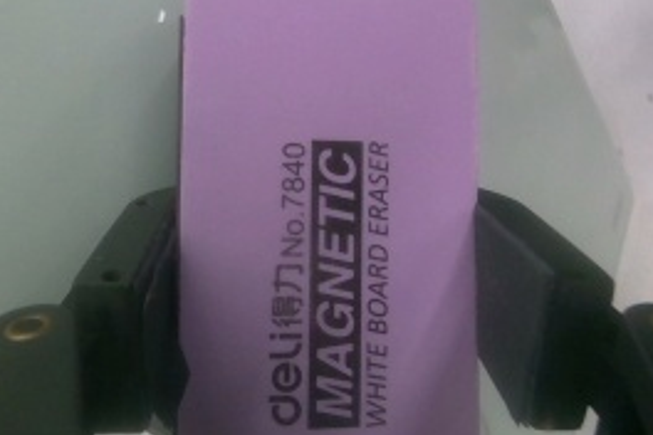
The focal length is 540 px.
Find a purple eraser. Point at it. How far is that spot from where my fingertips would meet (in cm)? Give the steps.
Where the fingertips would meet: pixel (313, 228), depth ≈ 11.4 cm
Purple eraser: pixel (330, 161), depth ≈ 8.0 cm
Forward = object depth - fingertip depth = 8.0 - 11.4 = -3.4 cm
Right of the fingertips ≈ 0.0 cm
Down from the fingertips ≈ -1.2 cm
Total distance = √(forward² + right² + down²) = √((-3.4)² + 0.0² + (-1.2)²) = 3.6 cm
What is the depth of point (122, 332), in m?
0.066
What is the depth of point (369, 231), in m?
0.079
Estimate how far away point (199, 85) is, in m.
0.079
